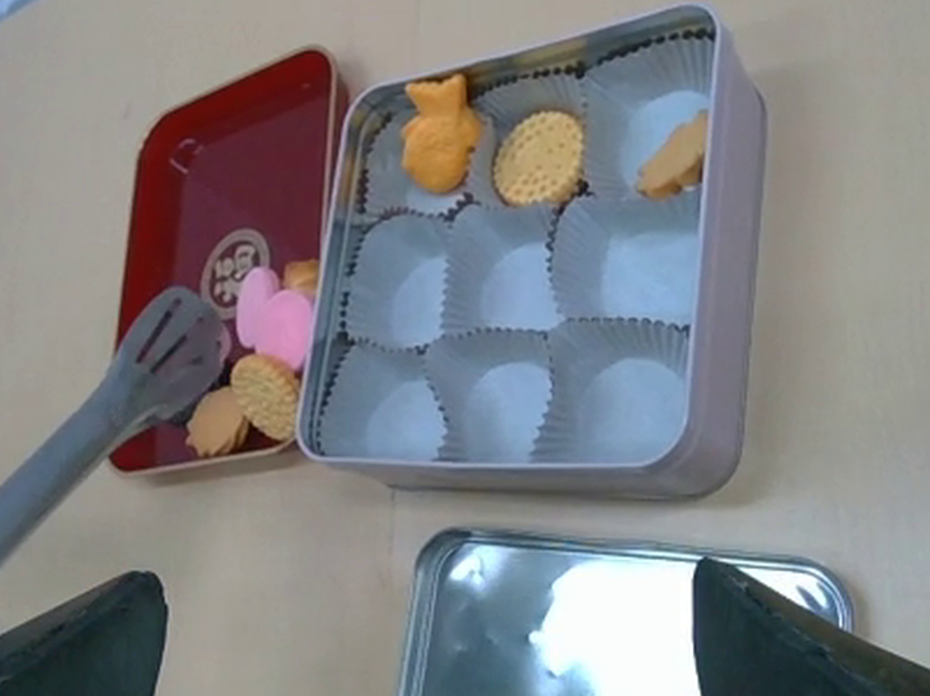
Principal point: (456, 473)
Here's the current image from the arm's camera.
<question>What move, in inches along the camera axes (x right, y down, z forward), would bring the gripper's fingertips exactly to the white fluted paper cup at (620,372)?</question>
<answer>(2.8, -2.4, 9.0)</answer>
